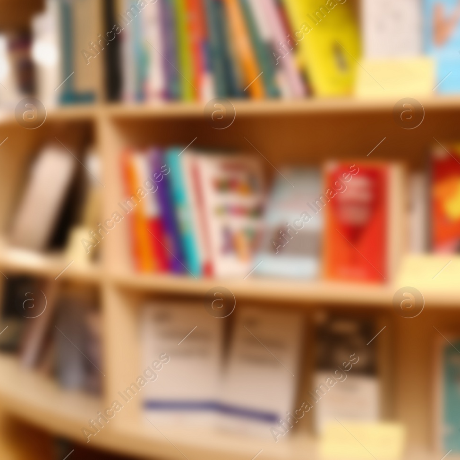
1. In this picture, how far from the camera is the yellow book at (321,30)?
1.40 m
2. How long is the teal book at (184,209) in actual size?
0.23 m
3. Let me know the length of the purple book at (166,211).
0.22 m
